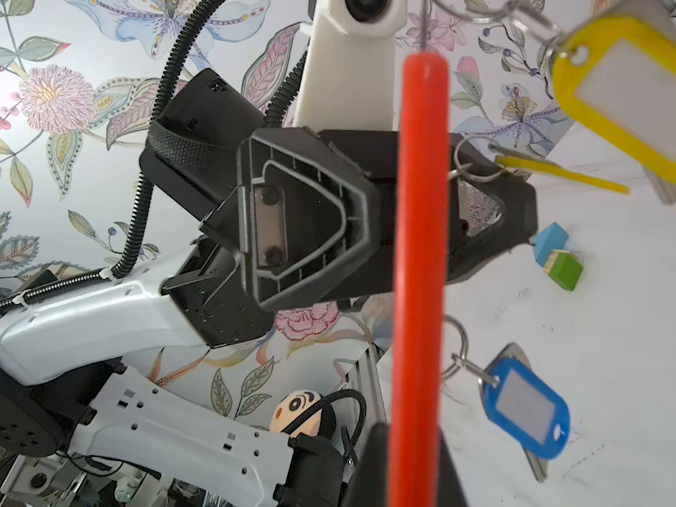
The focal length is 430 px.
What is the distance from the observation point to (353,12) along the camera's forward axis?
6.83 inches

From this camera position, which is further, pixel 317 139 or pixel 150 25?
pixel 150 25

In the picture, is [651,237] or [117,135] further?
[117,135]

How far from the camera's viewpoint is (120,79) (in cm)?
65.2

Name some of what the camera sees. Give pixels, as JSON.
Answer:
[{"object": "yellow tag", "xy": [654, 99]}, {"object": "blue tag", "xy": [527, 407]}]

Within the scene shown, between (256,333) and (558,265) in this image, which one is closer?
(256,333)

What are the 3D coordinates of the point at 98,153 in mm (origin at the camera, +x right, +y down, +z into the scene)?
(-349, -145, 691)

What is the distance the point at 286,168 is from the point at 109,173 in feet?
2.119

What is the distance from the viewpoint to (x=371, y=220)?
0.112 m

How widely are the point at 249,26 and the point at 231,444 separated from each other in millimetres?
514

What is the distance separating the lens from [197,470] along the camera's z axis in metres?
0.455

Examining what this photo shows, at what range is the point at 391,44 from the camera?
7.33 inches

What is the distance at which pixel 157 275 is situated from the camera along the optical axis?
313 millimetres

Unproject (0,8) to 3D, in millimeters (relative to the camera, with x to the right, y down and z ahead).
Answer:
(-444, -311, 616)

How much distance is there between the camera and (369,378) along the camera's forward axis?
0.767 metres

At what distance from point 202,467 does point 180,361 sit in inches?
15.55

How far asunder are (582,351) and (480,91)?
43.2cm

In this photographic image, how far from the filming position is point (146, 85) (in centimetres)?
65.6
